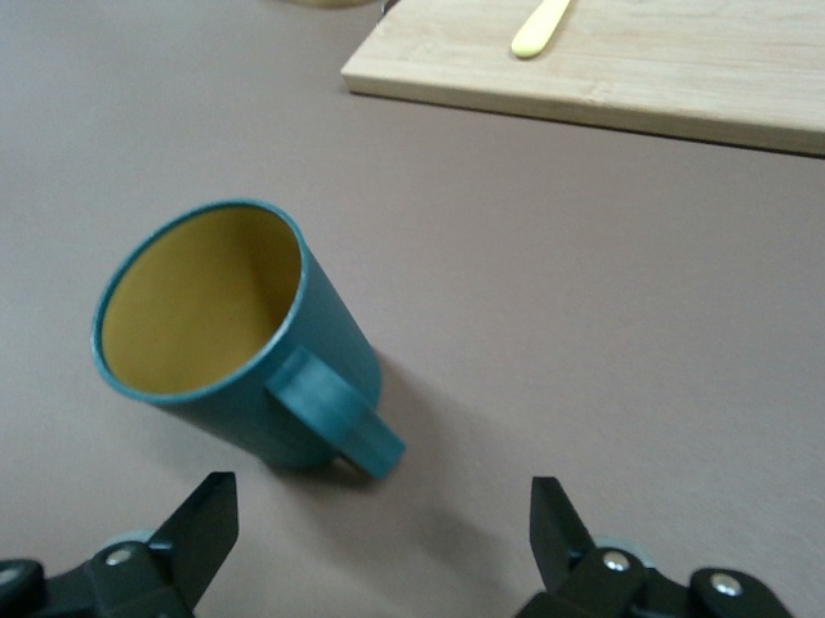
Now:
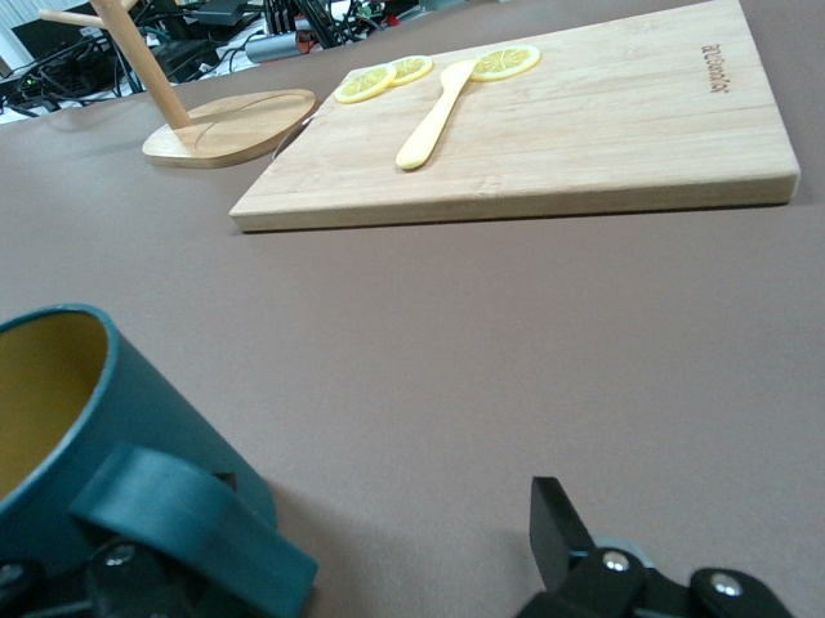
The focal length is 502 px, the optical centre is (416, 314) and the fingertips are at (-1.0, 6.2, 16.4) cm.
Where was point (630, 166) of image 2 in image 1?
[743, 98]
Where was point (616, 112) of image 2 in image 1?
[750, 27]
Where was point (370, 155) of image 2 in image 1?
[484, 30]
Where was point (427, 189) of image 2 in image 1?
[537, 84]
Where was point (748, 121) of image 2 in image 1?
out of view
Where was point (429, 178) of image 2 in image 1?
[542, 71]
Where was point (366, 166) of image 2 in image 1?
[479, 44]
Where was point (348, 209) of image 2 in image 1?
[458, 90]
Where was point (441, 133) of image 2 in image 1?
[561, 18]
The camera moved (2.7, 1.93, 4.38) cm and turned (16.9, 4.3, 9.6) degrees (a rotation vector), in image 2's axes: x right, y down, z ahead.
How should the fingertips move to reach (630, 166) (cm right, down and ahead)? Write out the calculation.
In image 1: (743, 98)
Lens distortion: small
With the camera's turn undone = (743, 98) rotated by (-16.9, -4.3, -9.6) degrees = (643, 221)
Disparity in y = 221 − 166 = 55 px
Pixels from centre = 221 − 314 = -93 px
Depth = (focal length × move down − pixels from centre × move ahead) ÷ disparity = (502 × 1.93 − (-93) × 4.38) ÷ 55 = (968.86 − (-407.34)) ÷ 55 = 1376.2 ÷ 55 = 25.0 cm
Right of the camera = (x − centre x) × depth ÷ focal length = (630 − 416) × 25.0 ÷ 502 = 10.7 cm
Down from the camera = (y − centre y) × depth ÷ focal length = (166 − 314) × 25.0 ÷ 502 = -7.4 cm
From the fingertips = (right, down, depth) − fingertips = (10.7, -7.4, 25.0) − (-1.0, 6.2, 16.4) = (11.7, -13.6, 8.6) cm
If I closed now, would that point be between the fingertips? no
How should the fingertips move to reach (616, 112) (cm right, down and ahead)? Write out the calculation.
In image 1: (750, 27)
Lens distortion: small
With the camera's turn undone = (750, 27) rotated by (-16.9, -4.3, -9.6) degrees = (631, 167)
Disparity in y = 167 − 112 = 55 px
Pixels from centre = 167 − 314 = -147 px
Depth = (focal length × move down − pixels from centre × move ahead) ÷ disparity = (502 × 1.93 − (-147) × 4.38) ÷ 55 = (968.86 − (-643.86)) ÷ 55 = 1612.72 ÷ 55 = 29.3 cm
Right of the camera ≈ 11.8 cm
Down from the camera ≈ -11.9 cm
From the fingertips = (right, down, depth) − fingertips = (11.8, -11.9, 29.3) − (-1.0, 6.2, 16.4) = (12.8, -18.1, 12.9) cm
If I closed now, would that point be between the fingertips? no
